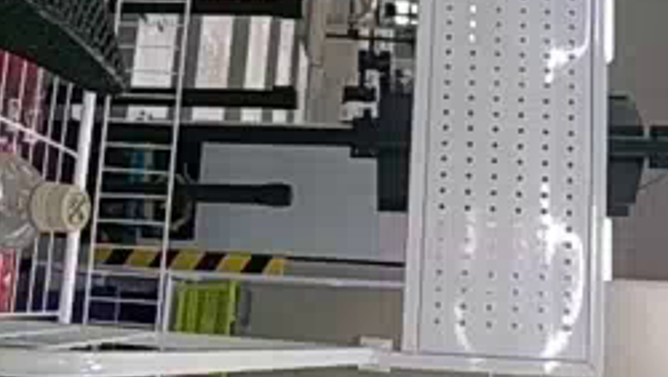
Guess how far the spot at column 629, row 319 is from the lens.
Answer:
About 2.04 m
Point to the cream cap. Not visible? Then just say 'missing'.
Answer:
column 62, row 207
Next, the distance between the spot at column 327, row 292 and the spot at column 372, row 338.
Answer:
About 0.24 m
